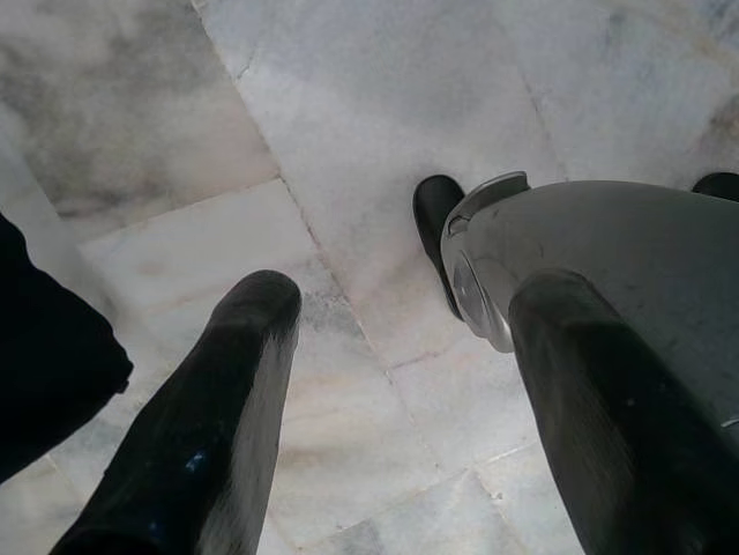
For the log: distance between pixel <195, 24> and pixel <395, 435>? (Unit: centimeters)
58.0 cm
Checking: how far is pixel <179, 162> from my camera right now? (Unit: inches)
22.8 in
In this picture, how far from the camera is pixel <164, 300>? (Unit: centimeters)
61.9 cm
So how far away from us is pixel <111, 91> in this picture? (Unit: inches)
22.2 in
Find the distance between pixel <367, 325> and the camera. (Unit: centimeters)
61.6 cm
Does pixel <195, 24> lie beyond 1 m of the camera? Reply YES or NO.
NO
